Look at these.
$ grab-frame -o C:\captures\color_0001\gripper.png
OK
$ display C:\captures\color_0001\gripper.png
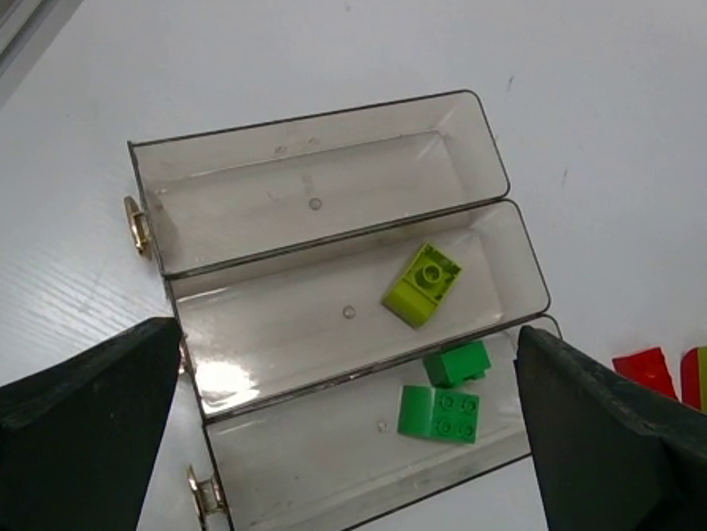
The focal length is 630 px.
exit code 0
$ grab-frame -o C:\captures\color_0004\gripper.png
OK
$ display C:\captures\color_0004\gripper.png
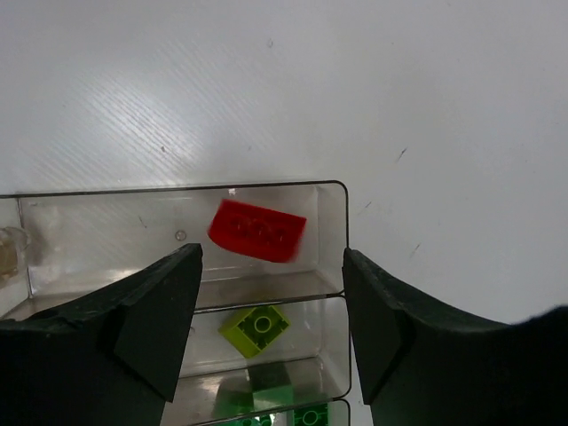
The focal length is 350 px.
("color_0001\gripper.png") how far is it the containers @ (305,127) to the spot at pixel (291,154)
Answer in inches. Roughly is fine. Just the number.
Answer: 1
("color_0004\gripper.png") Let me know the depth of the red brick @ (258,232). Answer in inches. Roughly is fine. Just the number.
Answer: 10
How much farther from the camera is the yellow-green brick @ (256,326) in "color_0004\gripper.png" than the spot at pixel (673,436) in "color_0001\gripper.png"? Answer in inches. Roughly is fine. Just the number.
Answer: 8
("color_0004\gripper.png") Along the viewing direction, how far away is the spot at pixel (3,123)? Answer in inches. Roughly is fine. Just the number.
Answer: 9
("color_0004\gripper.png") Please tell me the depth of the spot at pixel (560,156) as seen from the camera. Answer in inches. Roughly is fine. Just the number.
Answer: 14
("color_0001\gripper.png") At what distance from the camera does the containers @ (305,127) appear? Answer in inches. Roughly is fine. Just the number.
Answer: 17
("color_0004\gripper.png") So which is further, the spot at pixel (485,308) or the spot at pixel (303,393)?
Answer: spot at pixel (485,308)
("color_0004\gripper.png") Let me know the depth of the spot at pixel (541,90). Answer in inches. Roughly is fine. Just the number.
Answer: 13
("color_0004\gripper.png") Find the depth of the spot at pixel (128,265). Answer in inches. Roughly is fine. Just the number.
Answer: 11
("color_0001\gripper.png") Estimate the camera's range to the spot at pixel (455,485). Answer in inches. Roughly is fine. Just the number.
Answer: 16
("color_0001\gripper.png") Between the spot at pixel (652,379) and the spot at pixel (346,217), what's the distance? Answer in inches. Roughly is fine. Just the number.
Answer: 10
